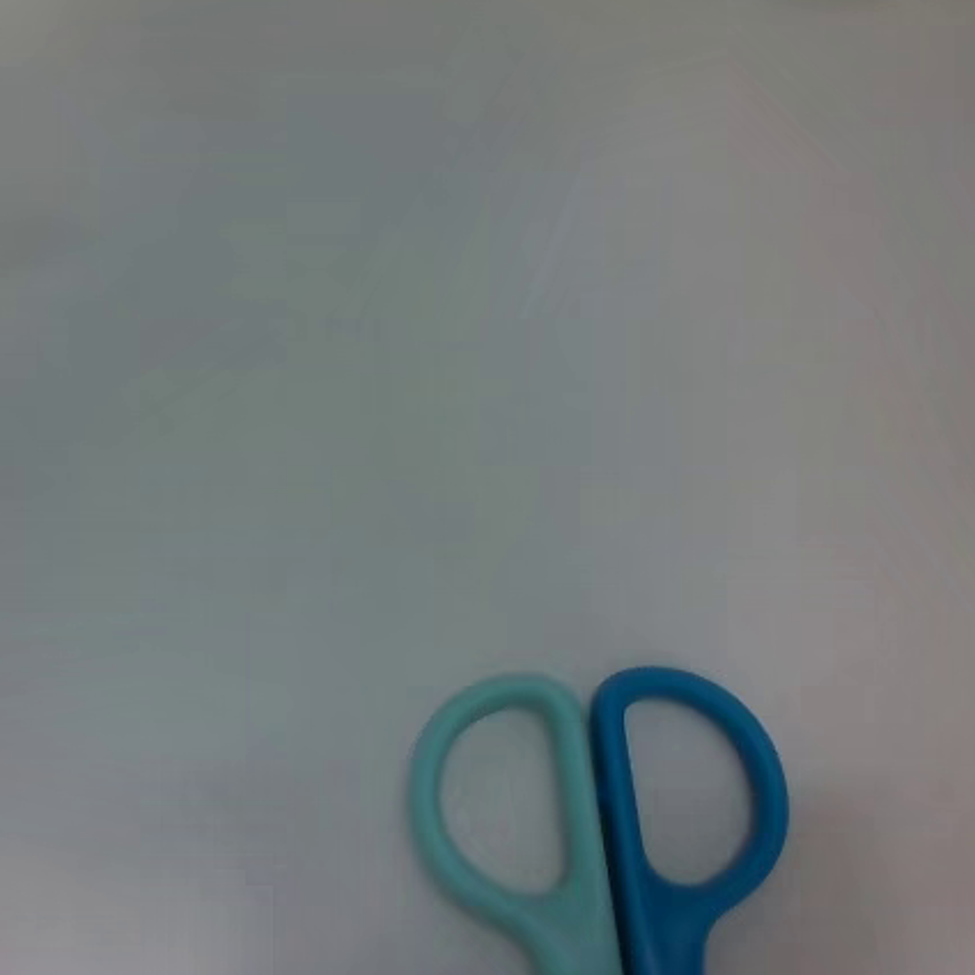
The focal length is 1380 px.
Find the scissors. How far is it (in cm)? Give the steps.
Position in the image: (615, 921)
Endpoints: (411, 823), (788, 823)
Size in the image = 788 − 411 = 377 px
Physical size ≈ 5.4 cm
Distance = focal length × physical size ÷ size in the image = 1380 × 5.4 ÷ 377 = 19.8 cm
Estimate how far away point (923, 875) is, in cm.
20.1
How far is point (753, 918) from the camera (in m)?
0.199
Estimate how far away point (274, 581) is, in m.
0.218
